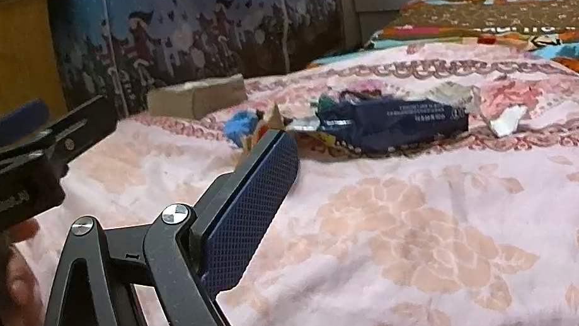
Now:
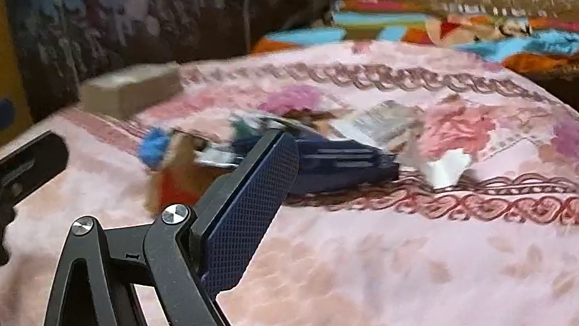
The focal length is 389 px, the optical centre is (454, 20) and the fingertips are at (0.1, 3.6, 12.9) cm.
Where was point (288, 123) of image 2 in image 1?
[365, 96]
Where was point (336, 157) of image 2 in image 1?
[415, 112]
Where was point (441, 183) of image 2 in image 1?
[503, 131]
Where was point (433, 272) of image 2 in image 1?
[507, 185]
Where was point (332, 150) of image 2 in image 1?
[411, 107]
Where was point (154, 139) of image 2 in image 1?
[238, 119]
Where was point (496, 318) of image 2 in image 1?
[565, 211]
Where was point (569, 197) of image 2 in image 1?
out of view
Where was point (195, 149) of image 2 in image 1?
[282, 123]
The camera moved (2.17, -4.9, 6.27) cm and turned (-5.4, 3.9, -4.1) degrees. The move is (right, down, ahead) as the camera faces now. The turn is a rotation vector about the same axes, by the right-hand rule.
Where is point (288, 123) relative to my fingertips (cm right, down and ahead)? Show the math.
Match in image 1: (365, 96)
Lens distortion: too large to triangulate
Depth by eye ≈ 27.2 cm
Right of the camera ≈ -12.7 cm
Down from the camera ≈ 7.9 cm
Offset = (right, down, depth) − fingertips = (-12.7, 7.9, 27.2) − (0.1, 3.6, 12.9) = (-12.8, 4.3, 14.3) cm
Between the fingers? no
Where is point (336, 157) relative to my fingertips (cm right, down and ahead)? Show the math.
Match in image 1: (415, 112)
Lens distortion: too large to triangulate
Depth by eye ≈ 23.3 cm
Right of the camera ≈ -7.6 cm
Down from the camera ≈ 8.9 cm
Offset = (right, down, depth) − fingertips = (-7.6, 8.9, 23.3) − (0.1, 3.6, 12.9) = (-7.7, 5.3, 10.4) cm
Between the fingers? no
